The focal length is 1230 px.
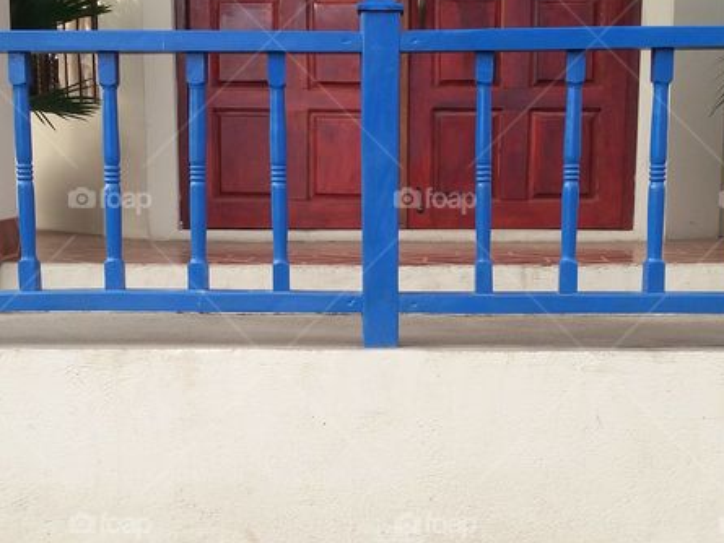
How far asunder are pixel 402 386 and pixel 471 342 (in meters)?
0.29

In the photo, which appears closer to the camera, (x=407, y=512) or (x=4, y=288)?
(x=407, y=512)

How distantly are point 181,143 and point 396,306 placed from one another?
2.74 m

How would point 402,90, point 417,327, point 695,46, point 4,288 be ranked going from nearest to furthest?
point 695,46
point 417,327
point 4,288
point 402,90

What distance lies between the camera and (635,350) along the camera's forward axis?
135 inches

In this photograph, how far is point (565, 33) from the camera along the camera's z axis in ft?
10.9

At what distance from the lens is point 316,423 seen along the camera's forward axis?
11.4ft

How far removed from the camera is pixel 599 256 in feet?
16.3

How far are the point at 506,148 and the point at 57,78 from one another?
7.36 feet

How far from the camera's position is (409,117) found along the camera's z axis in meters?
5.87

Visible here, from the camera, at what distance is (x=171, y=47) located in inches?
134

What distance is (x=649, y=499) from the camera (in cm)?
344

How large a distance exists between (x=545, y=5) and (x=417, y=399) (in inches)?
117

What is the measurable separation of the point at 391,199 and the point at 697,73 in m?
2.88

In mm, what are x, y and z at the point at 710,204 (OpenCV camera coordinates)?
(1664, -322, 5842)

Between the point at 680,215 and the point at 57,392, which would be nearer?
the point at 57,392

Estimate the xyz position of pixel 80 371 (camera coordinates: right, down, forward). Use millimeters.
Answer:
(-790, 282, 3486)

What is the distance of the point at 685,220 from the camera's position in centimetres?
583

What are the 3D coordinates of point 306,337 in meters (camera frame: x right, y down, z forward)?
(-0.16, 0.20, 3.69)

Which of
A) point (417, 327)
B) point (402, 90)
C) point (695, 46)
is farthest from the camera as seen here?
point (402, 90)

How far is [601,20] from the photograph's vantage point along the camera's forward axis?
580 centimetres

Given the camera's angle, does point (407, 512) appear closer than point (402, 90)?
Yes

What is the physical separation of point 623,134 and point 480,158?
102 inches
